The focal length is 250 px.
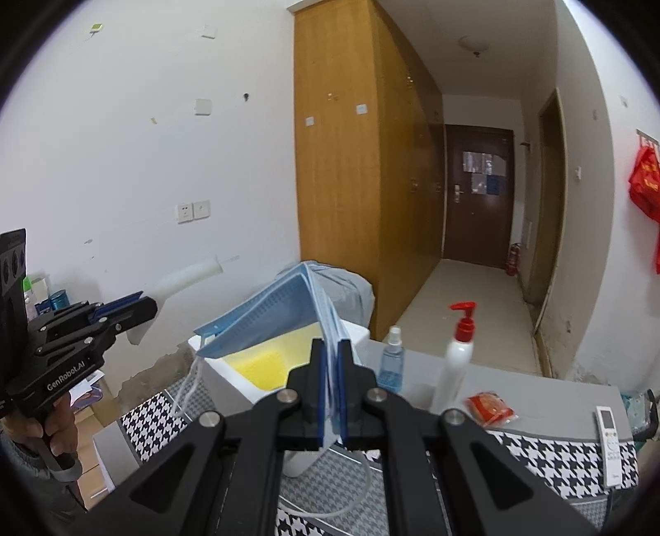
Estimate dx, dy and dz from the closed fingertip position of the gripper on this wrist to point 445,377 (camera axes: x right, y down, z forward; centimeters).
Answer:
(15.7, 9.8, 17.7)

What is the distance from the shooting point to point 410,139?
1.625 metres

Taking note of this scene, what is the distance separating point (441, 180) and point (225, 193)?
9.519ft

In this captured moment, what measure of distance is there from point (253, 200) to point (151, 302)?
128.6cm

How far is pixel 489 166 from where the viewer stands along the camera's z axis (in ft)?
9.012

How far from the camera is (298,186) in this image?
62.18 inches

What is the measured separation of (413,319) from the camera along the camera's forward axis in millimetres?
2055

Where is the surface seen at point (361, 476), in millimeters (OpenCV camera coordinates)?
(42, 260, 259)

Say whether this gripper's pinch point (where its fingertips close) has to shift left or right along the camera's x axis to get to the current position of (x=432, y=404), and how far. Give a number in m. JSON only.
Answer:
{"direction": "right", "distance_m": 0.156}

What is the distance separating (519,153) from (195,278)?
391.1 cm

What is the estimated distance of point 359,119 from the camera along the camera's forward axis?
1200mm

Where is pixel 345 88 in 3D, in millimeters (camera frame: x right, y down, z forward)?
(84, -1122, 1157)

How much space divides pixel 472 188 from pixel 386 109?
2.478 metres

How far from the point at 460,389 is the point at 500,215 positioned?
3.488m

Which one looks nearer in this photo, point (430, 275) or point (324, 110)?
point (324, 110)

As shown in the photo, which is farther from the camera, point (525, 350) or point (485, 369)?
point (525, 350)

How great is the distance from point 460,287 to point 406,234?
1.244 meters

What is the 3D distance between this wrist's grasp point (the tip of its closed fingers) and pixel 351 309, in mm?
1255

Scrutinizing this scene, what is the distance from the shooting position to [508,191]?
2.711 meters

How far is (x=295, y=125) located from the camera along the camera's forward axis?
4.669ft

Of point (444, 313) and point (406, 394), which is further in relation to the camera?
point (444, 313)

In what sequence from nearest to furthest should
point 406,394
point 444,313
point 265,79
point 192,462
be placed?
1. point 192,462
2. point 406,394
3. point 265,79
4. point 444,313

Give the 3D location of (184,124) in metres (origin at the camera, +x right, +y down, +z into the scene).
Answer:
(-0.672, -0.721, 0.854)

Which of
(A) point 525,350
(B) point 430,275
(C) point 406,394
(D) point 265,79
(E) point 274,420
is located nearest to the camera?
(E) point 274,420

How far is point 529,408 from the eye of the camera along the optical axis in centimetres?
30.2

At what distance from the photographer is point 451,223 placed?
3.343m

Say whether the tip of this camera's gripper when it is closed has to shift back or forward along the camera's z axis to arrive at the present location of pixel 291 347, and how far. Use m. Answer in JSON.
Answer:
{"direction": "forward", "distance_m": 0.275}
